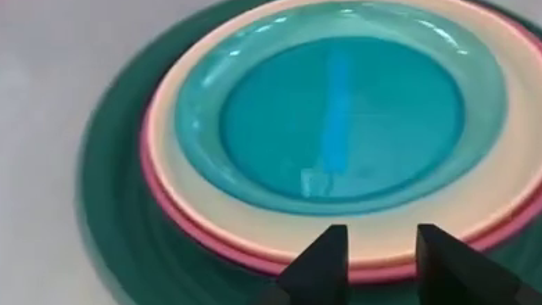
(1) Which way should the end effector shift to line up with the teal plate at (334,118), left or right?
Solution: Left, I think.
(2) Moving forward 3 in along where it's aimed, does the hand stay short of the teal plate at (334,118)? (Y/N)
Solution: Y.
